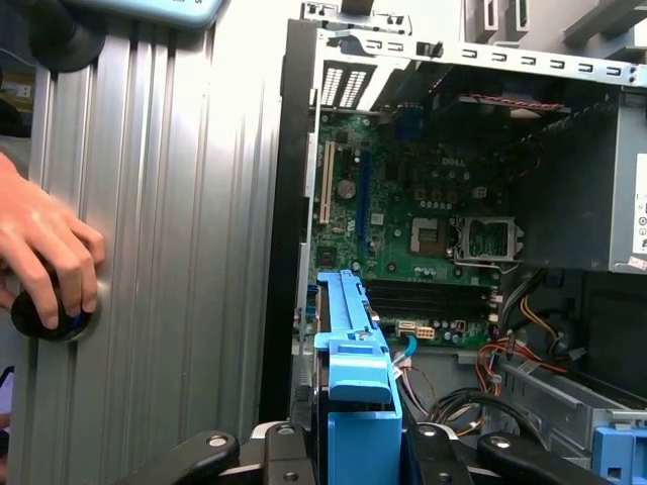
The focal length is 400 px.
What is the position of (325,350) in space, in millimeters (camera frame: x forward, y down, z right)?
(132, 34, 0)

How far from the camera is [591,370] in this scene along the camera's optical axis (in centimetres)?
44.2

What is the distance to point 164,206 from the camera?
16.98 inches

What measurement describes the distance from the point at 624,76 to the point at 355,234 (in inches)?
10.20

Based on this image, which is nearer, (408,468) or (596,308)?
(408,468)

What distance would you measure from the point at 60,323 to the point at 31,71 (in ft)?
4.014

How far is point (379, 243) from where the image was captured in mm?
434

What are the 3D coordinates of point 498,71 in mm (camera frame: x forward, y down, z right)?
(285, -127, 126)

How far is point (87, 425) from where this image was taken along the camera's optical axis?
42.1cm

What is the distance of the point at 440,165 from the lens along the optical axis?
44.0cm

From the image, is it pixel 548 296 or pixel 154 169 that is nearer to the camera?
pixel 154 169

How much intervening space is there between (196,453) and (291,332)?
171mm

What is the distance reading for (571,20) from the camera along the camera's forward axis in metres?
0.460

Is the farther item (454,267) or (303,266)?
(454,267)

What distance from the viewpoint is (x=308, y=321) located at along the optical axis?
0.422m

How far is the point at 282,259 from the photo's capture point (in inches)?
10.54

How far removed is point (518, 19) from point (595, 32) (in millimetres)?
95

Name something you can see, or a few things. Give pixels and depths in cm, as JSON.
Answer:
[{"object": "motherboard", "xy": [425, 221], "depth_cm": 43.6}, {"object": "black knob", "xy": [30, 321], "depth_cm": 37.1}]
